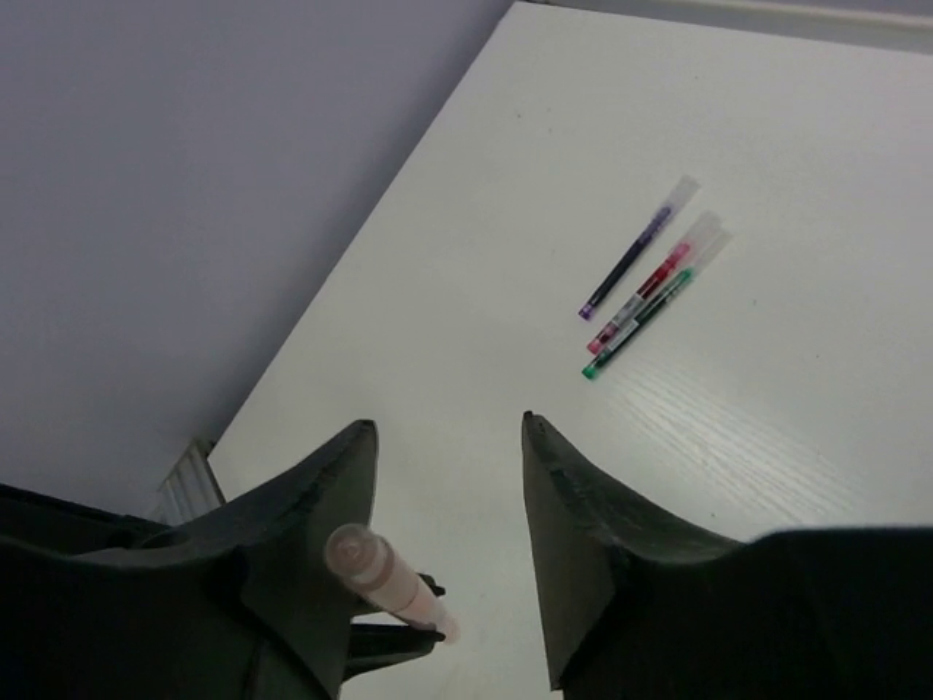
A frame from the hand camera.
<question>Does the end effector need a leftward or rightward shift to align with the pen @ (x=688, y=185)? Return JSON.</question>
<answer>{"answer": "right"}</answer>
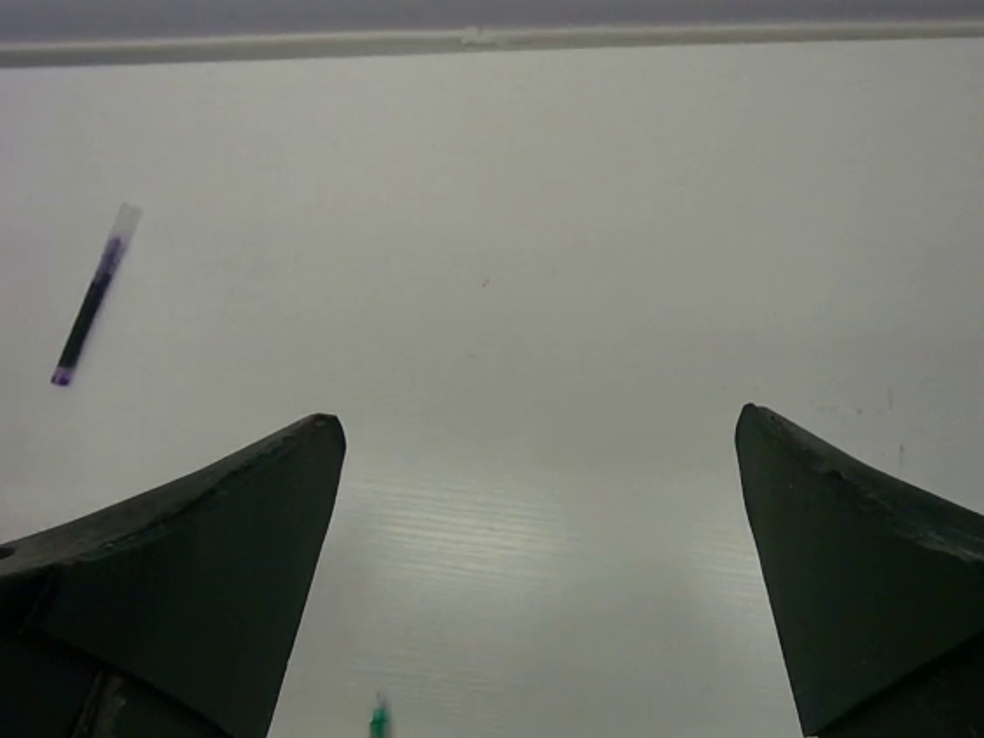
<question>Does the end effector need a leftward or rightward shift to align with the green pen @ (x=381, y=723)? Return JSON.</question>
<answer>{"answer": "left"}</answer>
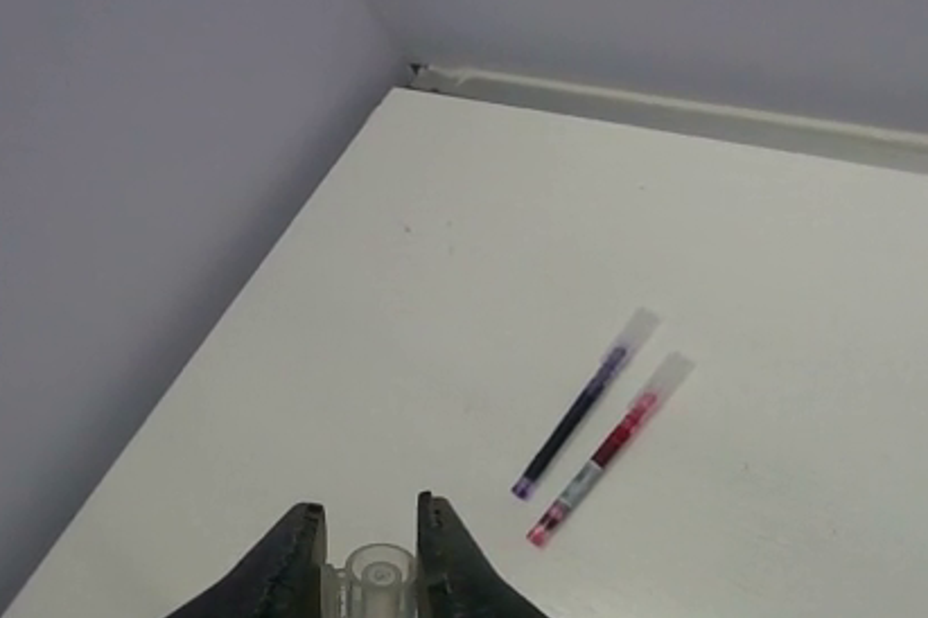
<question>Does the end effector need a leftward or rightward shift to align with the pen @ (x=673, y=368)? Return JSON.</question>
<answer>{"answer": "right"}</answer>
